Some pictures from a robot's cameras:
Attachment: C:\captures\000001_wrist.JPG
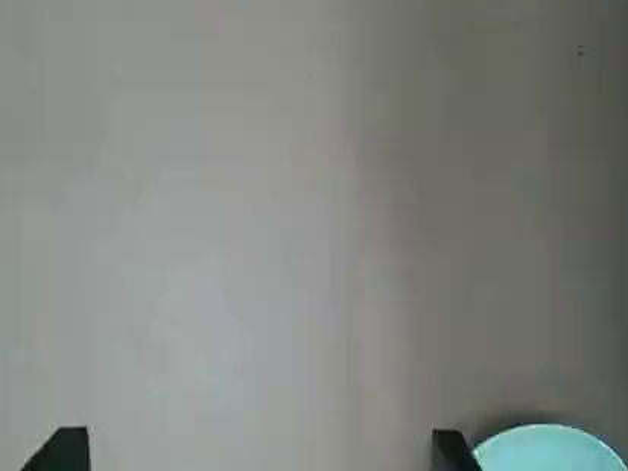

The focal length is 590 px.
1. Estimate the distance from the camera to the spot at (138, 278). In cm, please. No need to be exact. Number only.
59
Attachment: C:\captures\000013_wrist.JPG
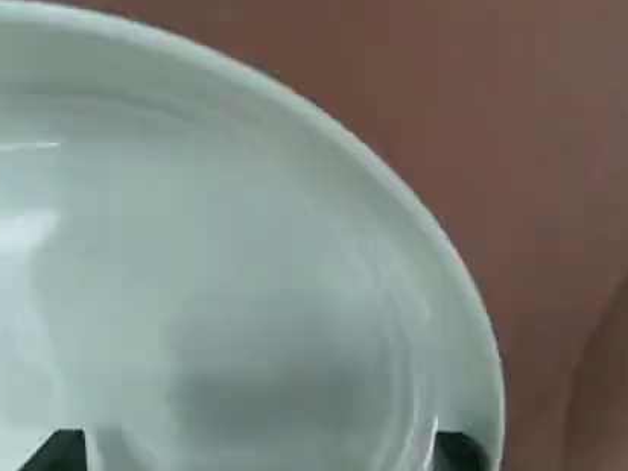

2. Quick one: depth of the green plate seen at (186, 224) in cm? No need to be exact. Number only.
13
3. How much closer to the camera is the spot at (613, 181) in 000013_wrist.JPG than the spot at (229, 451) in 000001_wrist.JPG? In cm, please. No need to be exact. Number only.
48
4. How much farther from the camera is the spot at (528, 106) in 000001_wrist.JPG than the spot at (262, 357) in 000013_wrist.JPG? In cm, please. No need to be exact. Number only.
43
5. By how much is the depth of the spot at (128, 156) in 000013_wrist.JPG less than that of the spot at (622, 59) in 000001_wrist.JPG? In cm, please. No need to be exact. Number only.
44
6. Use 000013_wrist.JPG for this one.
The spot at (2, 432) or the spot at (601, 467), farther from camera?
spot at (601, 467)
